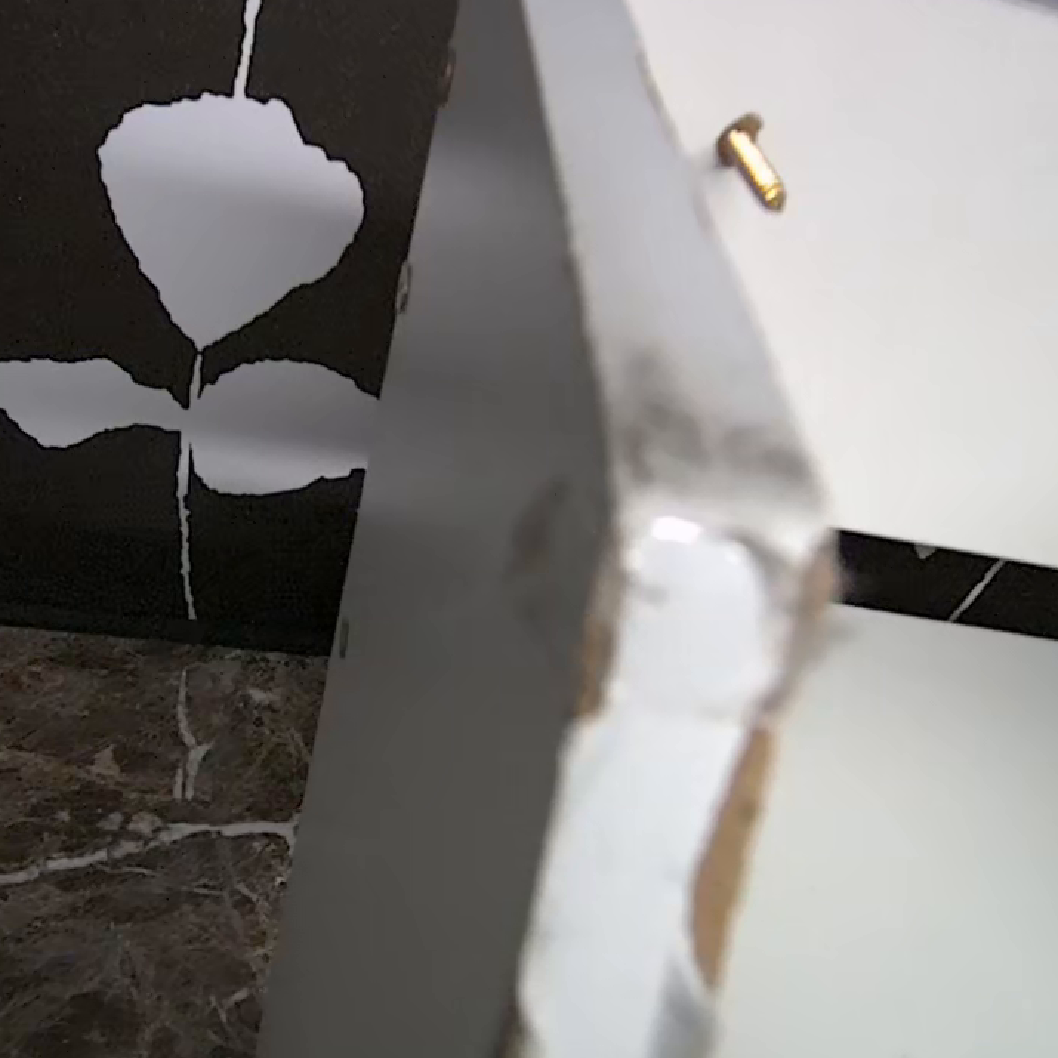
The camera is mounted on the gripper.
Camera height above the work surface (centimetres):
38.7
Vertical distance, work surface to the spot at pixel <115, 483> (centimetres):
6.7
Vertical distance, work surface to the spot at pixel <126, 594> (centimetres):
0.0
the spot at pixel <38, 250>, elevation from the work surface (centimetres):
17.3
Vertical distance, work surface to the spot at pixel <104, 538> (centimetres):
3.2
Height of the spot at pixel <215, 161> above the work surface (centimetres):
21.8
